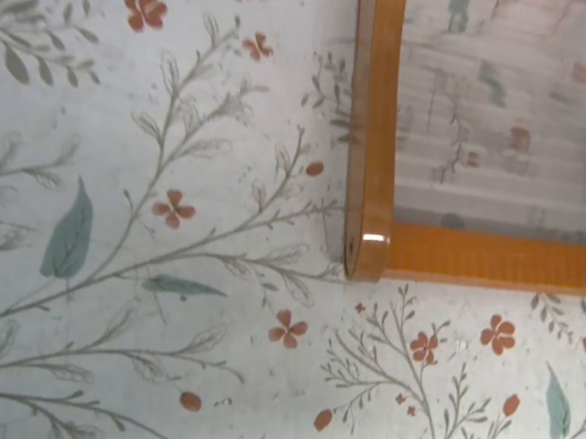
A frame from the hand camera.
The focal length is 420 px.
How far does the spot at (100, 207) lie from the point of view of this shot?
18.0 cm
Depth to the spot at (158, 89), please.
19.3 cm
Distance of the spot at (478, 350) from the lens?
17.0 cm
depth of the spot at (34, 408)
16.2 cm
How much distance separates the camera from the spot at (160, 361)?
16.7 cm
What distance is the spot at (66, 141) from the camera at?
18.6 cm
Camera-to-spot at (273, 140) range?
19.0 cm
